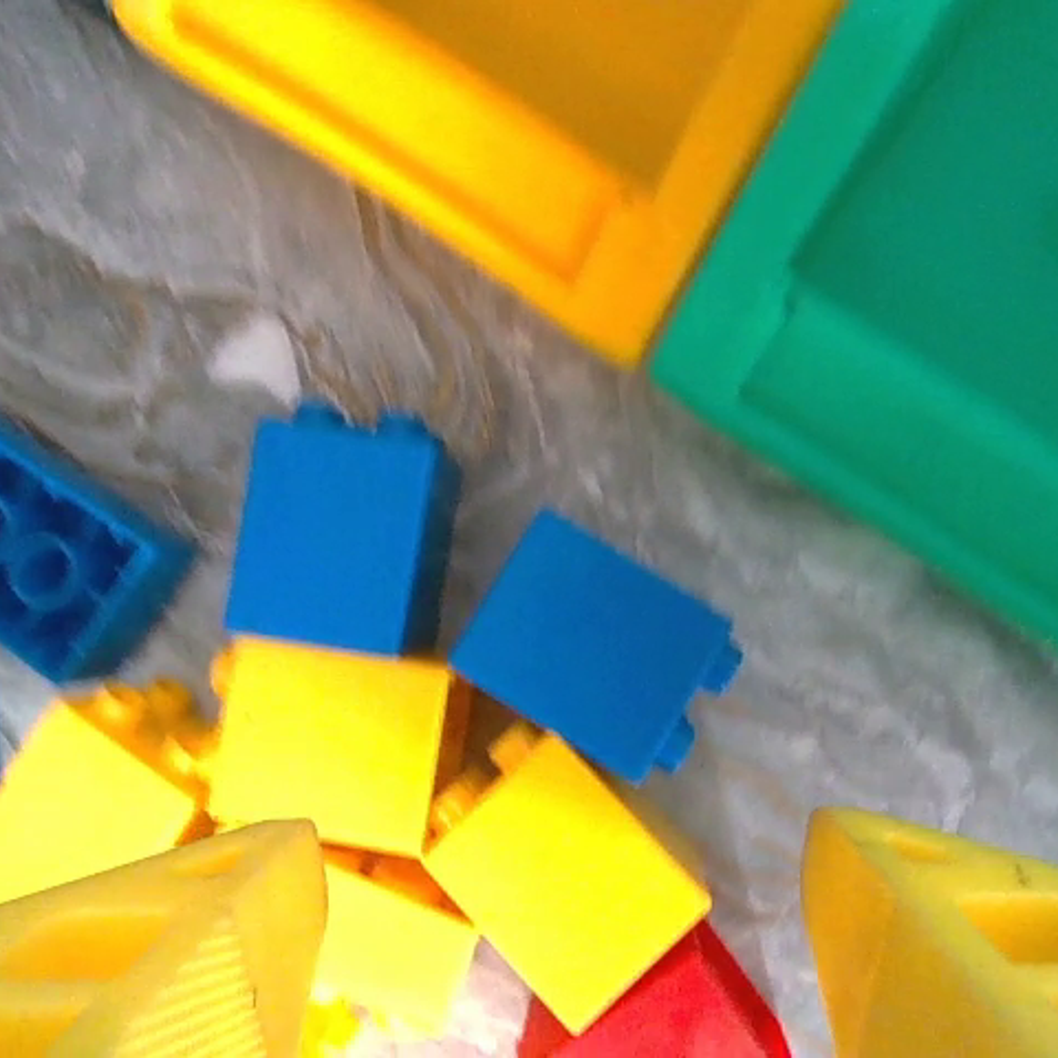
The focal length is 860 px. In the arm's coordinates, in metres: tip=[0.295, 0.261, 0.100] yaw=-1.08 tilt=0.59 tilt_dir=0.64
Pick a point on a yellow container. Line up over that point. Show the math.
Yellow container: at (569, 142)
Where the gripper would land: (594, 784)
Offset right in the picture ~ -0.001 m
Offset up in the picture ~ 0.102 m
Picture right, in the arm's axes = (cos(yaw), sin(yaw)) = (cos(-1.08), sin(-1.08)) = (0.471, -0.882)
Picture up, in the arm's axes = (-sin(yaw), cos(yaw)) = (0.882, 0.471)
Move = offset right * picture right + offset up * picture up = -0.001 * (0.471, -0.882) + 0.102 * (0.882, 0.471) = (0.089, 0.049) m
New position = tip + move = (0.295, 0.261) + (0.089, 0.049) = (0.384, 0.310) m
Length of the move = sqrt(0.089**2 + 0.049**2) = 0.102 m
Lined up already (within 0.02 m)? 0.102 >= 0.02, so no
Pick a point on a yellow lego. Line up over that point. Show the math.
Yellow lego: at (585, 891)
Where the gripper would land: (594, 784)
Offset right in the picture ~ -0.002 m
Offset up in the picture ~ -0.017 m
Picture right, in the arm's axes = (cos(yaw), sin(yaw)) = (cos(-1.08), sin(-1.08)) = (0.471, -0.882)
Picture up, in the arm's axes = (-sin(yaw), cos(yaw)) = (0.882, 0.471)
Move = offset right * picture right + offset up * picture up = -0.002 * (0.471, -0.882) + (-0.017) * (0.882, 0.471) = (-0.016, -0.006) m
New position = tip + move = (0.295, 0.261) + (-0.016, -0.006) = (0.279, 0.255) m
Length of the move = sqrt((-0.016)**2 + (-0.006)**2) = 0.017 m
Lined up already (within 0.02 m)? 0.017 < 0.02, so yes
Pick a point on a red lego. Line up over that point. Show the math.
Red lego: at (697, 1008)
Where the gripper would land: (594, 784)
Offset right in the picture ~ 0.016 m
Offset up in the picture ~ -0.037 m
Picture right, in the arm's axes = (cos(yaw), sin(yaw)) = (cos(-1.08), sin(-1.08)) = (0.471, -0.882)
Picture up, in the arm's axes = (-sin(yaw), cos(yaw)) = (0.882, 0.471)
Move = offset right * picture right + offset up * picture up = 0.016 * (0.471, -0.882) + (-0.037) * (0.882, 0.471) = (-0.025, -0.032) m
New position = tip + move = (0.295, 0.261) + (-0.025, -0.032) = (0.270, 0.229) m
Length of the move = sqrt((-0.025)**2 + (-0.032)**2) = 0.041 m
Lined up already (within 0.02 m)? 0.041 >= 0.02, so no
